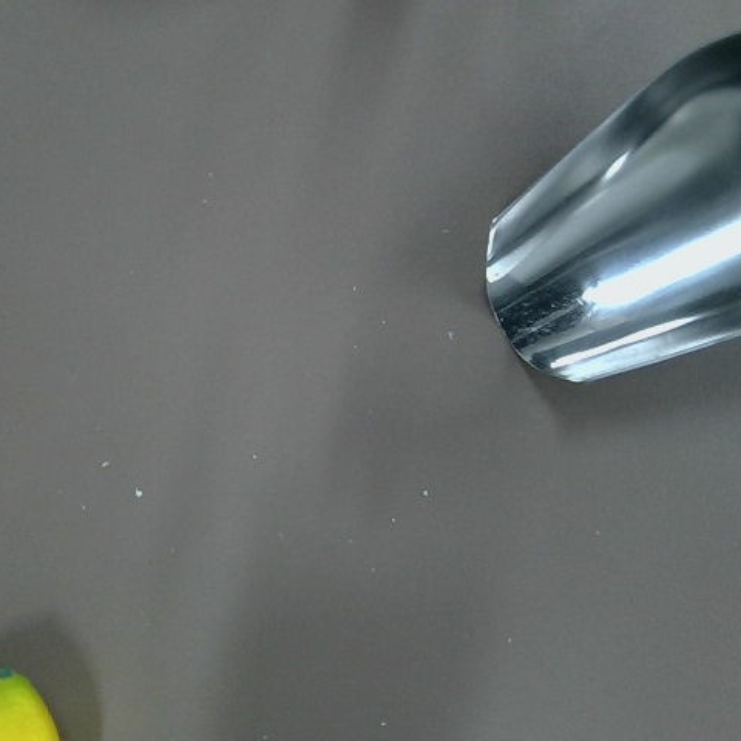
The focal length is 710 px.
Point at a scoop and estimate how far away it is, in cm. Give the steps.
Position in the image: (695, 224)
Endpoints: (647, 86), (727, 338)
Size in pixels = √((727 − 647)² + (338 − 86)²) = 264 px
Real size ≈ 9.2 cm
Depth = focal length × real size / size in pixels = 710 × 9.2 / 264 = 24.7 cm
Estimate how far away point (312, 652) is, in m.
0.273
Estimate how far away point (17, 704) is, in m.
0.257
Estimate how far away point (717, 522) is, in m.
0.256
